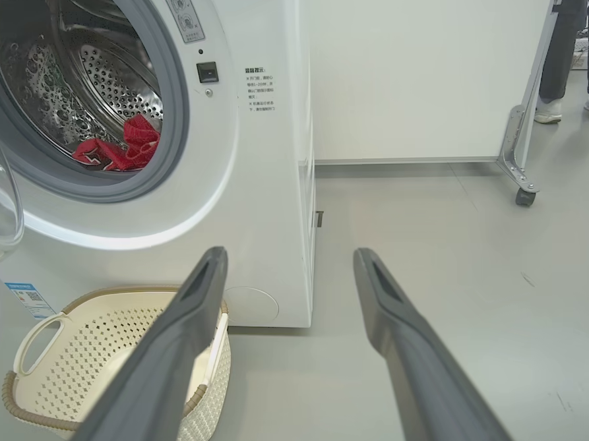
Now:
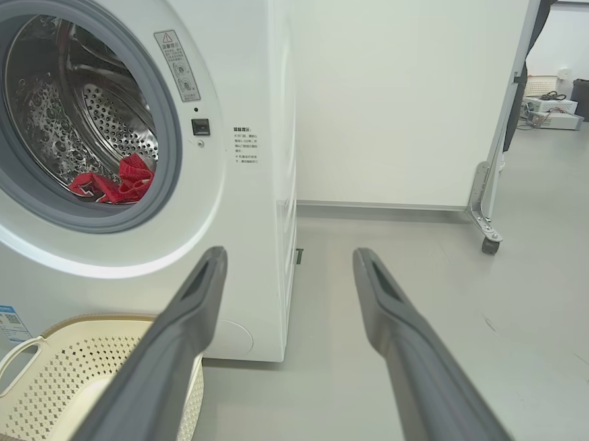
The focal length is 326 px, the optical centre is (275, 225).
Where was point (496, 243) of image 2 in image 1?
[532, 194]
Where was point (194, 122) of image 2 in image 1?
[200, 67]
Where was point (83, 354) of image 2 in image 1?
[107, 328]
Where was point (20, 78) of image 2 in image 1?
[11, 43]
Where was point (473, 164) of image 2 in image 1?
[507, 108]
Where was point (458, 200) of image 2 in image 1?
[489, 150]
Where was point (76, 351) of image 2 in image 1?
[99, 325]
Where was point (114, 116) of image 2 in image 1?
[115, 79]
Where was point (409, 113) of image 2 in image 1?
[435, 54]
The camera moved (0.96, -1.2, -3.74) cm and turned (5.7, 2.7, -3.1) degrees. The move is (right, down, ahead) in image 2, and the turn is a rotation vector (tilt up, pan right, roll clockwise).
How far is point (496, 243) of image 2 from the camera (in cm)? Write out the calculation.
Match in image 1: (532, 194)
Lens distortion: too large to triangulate
Estimated depth ~ 87.1 cm
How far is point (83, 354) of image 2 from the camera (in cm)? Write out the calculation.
Match in image 1: (107, 328)
Lens distortion: small
Corrected for the turn = (107, 328) rotated by (-5.7, -2.7, 3.1) degrees = (74, 358)
Parallax in x = 74 - 83 = -9 px, too small to triangulate
Estimated depth ~ 53.9 cm
